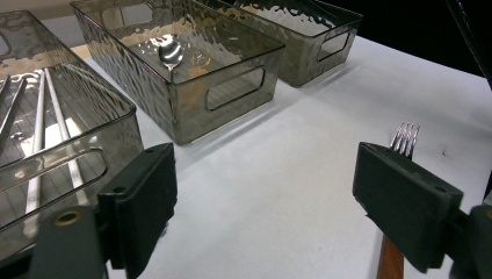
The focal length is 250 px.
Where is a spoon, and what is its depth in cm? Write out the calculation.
Location: (169, 47)
Edges: (161, 61), (183, 50)
Size in the image = sqrt((183 - 161)^2 + (61 - 50)^2) = 25 px
Actual size: about 3.7 cm
Depth = focal length * actual size / size in the image = 250 * 3.7 / 25 = 37.0 cm
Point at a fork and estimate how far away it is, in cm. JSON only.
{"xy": [388, 254], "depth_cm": 19.3}
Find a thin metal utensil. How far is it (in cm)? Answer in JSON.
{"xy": [76, 177], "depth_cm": 21.8}
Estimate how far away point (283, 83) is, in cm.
37.8
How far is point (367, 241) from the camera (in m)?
0.21
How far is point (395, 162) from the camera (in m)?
0.08
